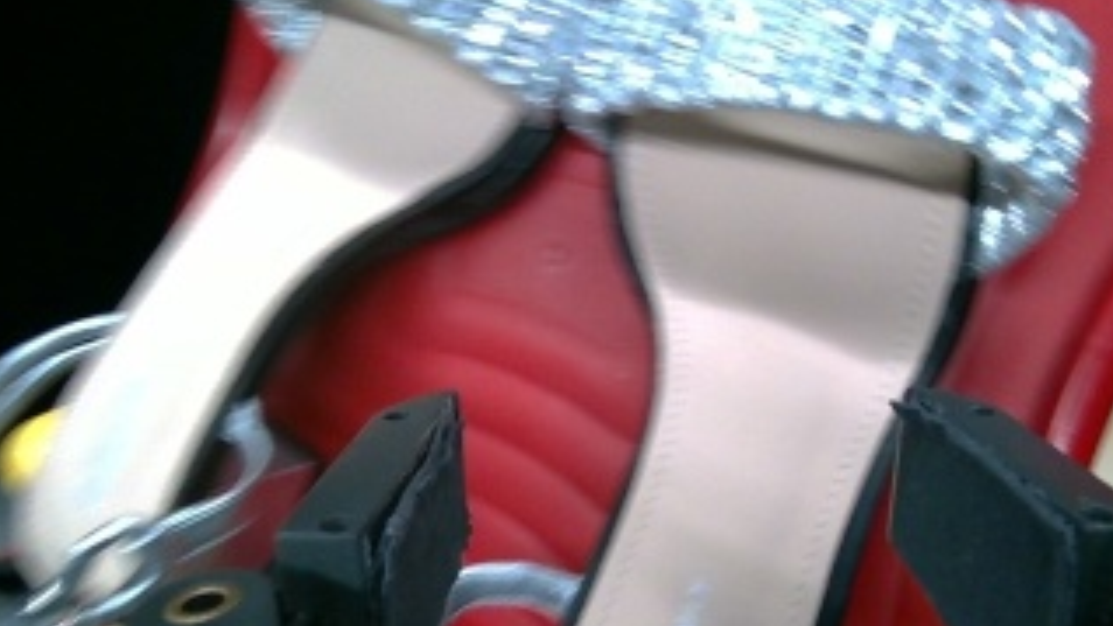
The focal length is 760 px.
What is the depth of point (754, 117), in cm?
15.9
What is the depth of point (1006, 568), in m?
0.077
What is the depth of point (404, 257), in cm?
21.6
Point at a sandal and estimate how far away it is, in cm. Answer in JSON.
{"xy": [803, 134], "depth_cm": 15.7}
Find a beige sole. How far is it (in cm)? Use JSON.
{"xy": [386, 120], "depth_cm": 20.1}
